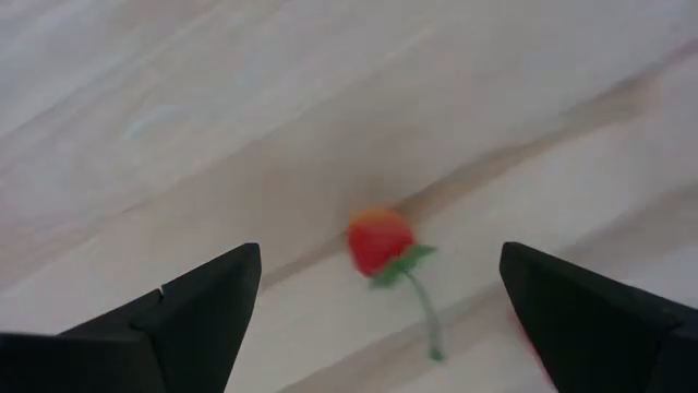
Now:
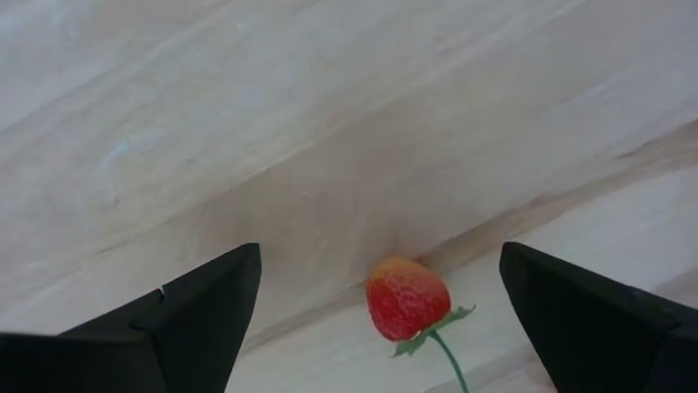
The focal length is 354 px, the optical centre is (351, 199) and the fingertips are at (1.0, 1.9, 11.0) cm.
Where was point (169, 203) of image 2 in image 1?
[183, 167]
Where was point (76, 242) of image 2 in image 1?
[103, 205]
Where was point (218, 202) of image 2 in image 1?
[224, 165]
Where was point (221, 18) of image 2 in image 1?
[219, 12]
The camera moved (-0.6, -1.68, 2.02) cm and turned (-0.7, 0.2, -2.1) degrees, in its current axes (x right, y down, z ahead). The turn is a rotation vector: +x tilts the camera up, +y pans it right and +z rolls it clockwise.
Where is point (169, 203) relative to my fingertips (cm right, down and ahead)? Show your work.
Same point in image 1: (183, 167)
Lens distortion: small
With the camera's turn undone = (183, 167) rotated by (0.7, -0.2, 2.1) degrees = (183, 156)
Disparity in y = 156 - 203 = -47 px
Pixels from centre = 156 - 199 = -43 px
Depth = (focal length * move down - pixels from centre * move ahead) / disparity = (354 * (-1.68) - (-43) * 2.02) / (-47) = (-594.72 - (-86.86)) / (-47) = -507.86 / (-47) = 10.8 cm
Right of the camera = (x - centre x) * depth / focal length = (169 - 351) * 10.8 / 354 = -5.6 cm
Down from the camera = (y - centre y) * depth / focal length = (203 - 199) * 10.8 / 354 = 0.1 cm
From the fingertips = (right, down, depth) - fingertips = (-5.6, 0.1, 10.8) - (1.0, 1.9, 11.0) = (-6.6, -1.8, -0.2) cm
Is that point where the fingertips would close? no
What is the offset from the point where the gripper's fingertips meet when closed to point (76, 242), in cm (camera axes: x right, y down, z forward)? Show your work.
Same point in image 1: (103, 205)
Lens distortion: small
With the camera's turn undone = (103, 205) rotated by (0.7, -0.2, 2.1) degrees = (101, 192)
Disparity in y = 192 - 242 = -50 px
Pixels from centre = 192 - 199 = -7 px
Depth = (focal length * move down - pixels from centre * move ahead) / disparity = (354 * (-1.68) - (-7) * 2.02) / (-50) = (-594.72 - (-14.14)) / (-50) = -580.58 / (-50) = 11.6 cm
Right of the camera = (x - centre x) * depth / focal length = (76 - 351) * 11.6 / 354 = -9.0 cm
Down from the camera = (y - centre y) * depth / focal length = (242 - 199) * 11.6 / 354 = 1.4 cm
From the fingertips = (right, down, depth) - fingertips = (-9.0, 1.4, 11.6) - (1.0, 1.9, 11.0) = (-10.0, -0.5, 0.6) cm
Is that point where the fingertips would close? no
